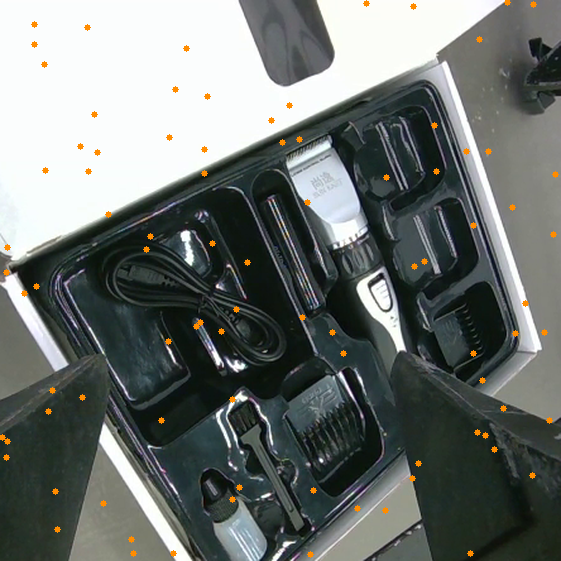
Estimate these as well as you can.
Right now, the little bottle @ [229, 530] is 13.6 cm from the gripper tips.
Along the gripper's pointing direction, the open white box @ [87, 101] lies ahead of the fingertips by 10.6 cm.
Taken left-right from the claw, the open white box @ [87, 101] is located 6.5 cm to the left.
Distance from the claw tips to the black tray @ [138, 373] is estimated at 13.2 cm.
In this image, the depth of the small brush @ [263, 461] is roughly 25.5 cm.
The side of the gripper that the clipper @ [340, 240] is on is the right.
